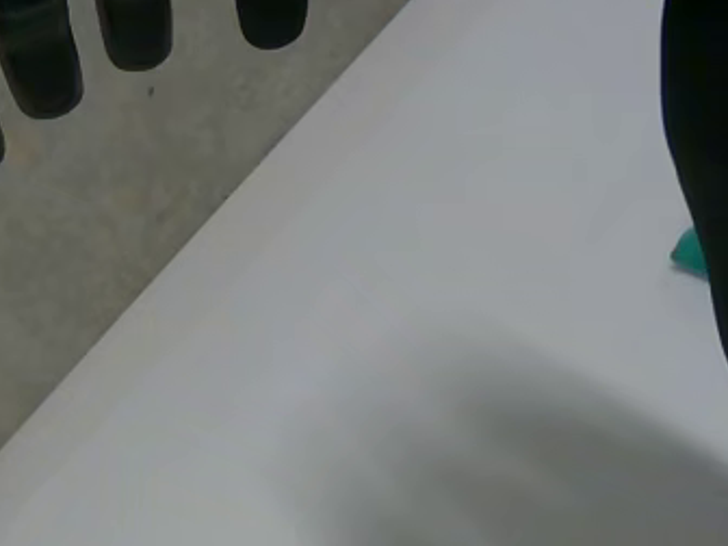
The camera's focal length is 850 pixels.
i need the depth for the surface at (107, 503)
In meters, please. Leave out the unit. 0.432
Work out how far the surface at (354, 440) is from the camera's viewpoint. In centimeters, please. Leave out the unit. 31.2
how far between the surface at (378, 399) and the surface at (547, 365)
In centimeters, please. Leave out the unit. 7.5
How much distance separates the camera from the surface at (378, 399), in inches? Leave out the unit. 12.6
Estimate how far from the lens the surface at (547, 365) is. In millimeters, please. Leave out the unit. 269
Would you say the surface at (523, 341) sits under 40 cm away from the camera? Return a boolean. True
